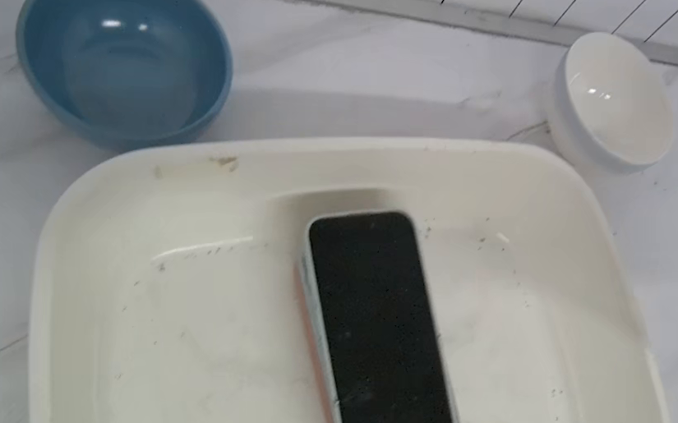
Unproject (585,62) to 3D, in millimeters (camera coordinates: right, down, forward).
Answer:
(223, -122, 497)

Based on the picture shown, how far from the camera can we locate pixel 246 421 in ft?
1.093

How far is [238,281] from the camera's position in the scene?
36.6 centimetres

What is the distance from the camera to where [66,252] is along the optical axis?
0.284 metres

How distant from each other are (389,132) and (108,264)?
227 millimetres

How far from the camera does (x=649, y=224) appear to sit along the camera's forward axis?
0.508m

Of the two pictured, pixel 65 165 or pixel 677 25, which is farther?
pixel 677 25

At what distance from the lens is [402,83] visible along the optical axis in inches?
18.66

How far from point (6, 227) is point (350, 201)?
0.673 ft

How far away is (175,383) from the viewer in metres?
0.330

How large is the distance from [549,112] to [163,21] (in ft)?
1.018

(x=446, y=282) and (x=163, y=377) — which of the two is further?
(x=446, y=282)

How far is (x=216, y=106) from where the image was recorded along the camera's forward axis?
358 millimetres

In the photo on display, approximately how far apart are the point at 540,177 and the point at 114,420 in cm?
31.7

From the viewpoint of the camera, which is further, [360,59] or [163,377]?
[360,59]

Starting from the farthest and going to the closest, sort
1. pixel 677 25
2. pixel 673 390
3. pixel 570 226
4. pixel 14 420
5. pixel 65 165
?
1. pixel 677 25
2. pixel 673 390
3. pixel 570 226
4. pixel 65 165
5. pixel 14 420

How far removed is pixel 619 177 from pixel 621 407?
0.230 m

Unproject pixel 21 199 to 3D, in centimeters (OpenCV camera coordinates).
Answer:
(-18.2, -0.4, 34.6)

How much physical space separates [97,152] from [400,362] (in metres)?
0.227

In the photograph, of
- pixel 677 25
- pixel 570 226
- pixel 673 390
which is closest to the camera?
pixel 570 226

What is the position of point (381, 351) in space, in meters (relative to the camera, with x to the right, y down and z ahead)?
(0.028, 0.082, 0.334)

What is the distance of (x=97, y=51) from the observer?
393 mm

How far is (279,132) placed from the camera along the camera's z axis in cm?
41.9
